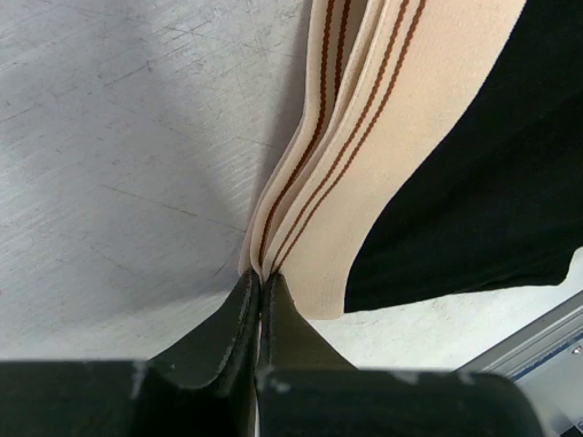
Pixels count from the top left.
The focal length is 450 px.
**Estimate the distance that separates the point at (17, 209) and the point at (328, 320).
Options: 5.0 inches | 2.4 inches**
5.0 inches

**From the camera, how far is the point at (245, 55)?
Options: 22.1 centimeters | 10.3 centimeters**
10.3 centimeters

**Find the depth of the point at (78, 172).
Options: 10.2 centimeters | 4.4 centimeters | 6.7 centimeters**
10.2 centimeters

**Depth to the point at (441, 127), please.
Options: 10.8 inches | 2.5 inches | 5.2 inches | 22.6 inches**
5.2 inches

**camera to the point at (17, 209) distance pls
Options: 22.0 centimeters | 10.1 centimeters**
10.1 centimeters

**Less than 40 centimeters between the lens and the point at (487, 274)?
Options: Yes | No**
Yes

